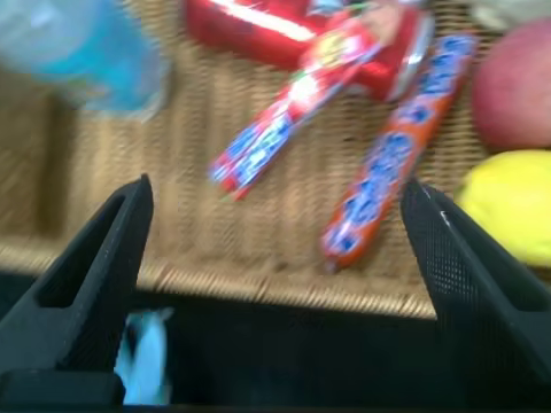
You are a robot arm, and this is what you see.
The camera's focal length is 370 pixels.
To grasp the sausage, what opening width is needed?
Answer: ~2.7 centimeters.
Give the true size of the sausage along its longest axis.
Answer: ~16.6 centimeters.
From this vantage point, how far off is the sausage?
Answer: ~22.9 centimeters.
